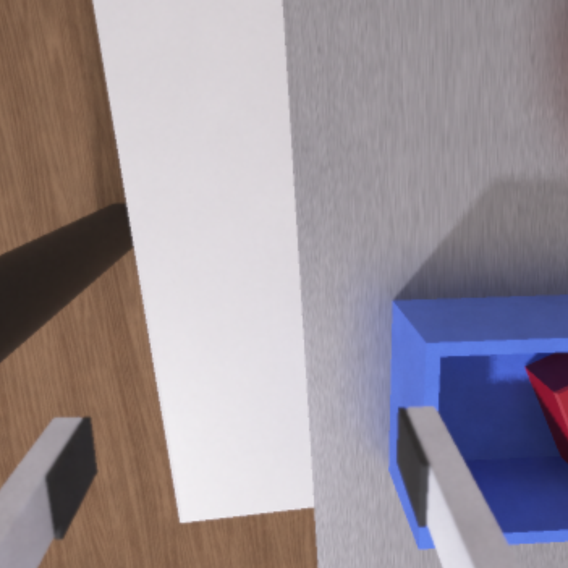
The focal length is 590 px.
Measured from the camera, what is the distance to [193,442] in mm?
287

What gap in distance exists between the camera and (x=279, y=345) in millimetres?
276

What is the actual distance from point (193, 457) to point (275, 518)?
3.640 feet

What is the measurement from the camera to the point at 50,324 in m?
1.181

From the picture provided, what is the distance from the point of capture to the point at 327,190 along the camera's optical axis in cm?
25.9

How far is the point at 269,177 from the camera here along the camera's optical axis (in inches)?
10.12

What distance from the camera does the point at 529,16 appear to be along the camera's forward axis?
24.4cm

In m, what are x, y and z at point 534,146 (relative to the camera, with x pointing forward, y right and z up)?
(0.257, 0.111, 0.061)

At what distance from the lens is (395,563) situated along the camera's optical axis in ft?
1.009

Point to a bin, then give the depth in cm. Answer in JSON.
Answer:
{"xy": [518, 431], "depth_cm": 28.8}

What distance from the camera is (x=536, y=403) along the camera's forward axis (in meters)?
0.285

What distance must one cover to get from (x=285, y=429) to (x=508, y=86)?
0.611 feet

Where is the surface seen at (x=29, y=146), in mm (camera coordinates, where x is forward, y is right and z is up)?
(1096, -470, 255)
